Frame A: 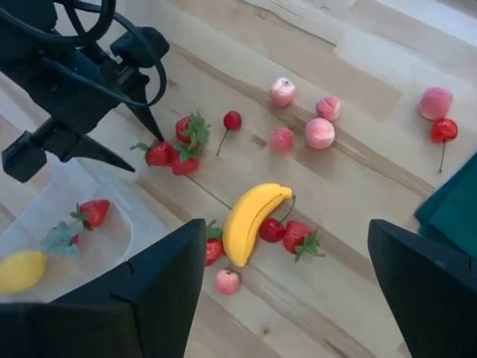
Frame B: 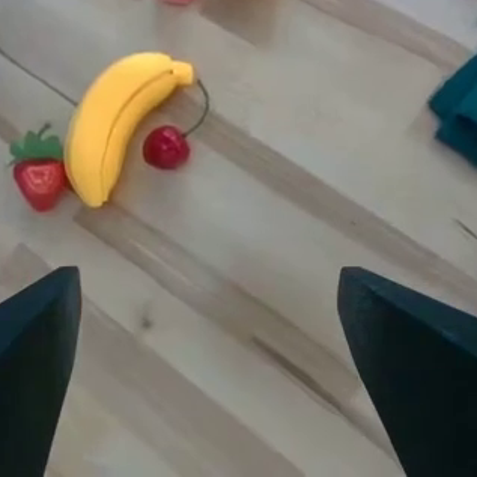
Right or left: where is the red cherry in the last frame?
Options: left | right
left
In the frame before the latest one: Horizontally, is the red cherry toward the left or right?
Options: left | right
right
